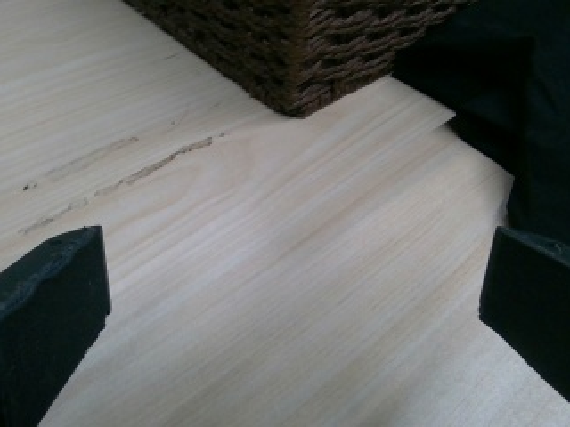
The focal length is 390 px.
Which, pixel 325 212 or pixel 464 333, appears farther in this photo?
pixel 325 212

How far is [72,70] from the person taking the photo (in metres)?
0.223

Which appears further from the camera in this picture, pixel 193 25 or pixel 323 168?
pixel 193 25

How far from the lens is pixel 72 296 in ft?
0.235

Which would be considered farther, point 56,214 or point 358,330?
point 56,214

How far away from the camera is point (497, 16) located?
0.223 meters

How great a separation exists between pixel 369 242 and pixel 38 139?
0.167 metres

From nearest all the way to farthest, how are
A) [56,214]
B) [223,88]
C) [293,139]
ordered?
1. [56,214]
2. [293,139]
3. [223,88]

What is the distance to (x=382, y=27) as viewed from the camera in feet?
0.652

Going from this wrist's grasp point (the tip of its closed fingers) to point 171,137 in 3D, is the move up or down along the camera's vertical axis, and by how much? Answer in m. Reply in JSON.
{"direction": "up", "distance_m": 0.046}

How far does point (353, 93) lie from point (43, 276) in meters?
0.191

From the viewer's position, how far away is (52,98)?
8.10 inches

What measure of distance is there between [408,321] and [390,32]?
0.150m

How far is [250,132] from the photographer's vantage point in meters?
0.196

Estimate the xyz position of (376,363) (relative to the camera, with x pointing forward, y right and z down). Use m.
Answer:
(0.127, 0.030, 0.049)

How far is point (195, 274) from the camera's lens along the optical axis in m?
0.144

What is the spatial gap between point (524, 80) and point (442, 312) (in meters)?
0.118

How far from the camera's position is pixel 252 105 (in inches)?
8.19

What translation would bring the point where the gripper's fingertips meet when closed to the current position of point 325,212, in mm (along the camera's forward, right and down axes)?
(52, 15, -8)

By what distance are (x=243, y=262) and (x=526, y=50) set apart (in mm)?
164

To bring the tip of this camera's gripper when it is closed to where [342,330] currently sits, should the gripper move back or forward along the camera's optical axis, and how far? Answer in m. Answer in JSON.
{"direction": "forward", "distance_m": 0.020}

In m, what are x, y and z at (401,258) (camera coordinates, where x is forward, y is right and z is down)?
(0.153, 0.045, 0.018)

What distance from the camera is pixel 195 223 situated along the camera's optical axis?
0.159 m

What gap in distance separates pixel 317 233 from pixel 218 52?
0.412ft

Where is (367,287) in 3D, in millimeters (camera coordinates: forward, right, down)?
(145, 30, 27)

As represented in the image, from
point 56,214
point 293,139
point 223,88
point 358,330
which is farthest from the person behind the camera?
point 223,88

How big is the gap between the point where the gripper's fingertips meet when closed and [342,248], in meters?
0.046
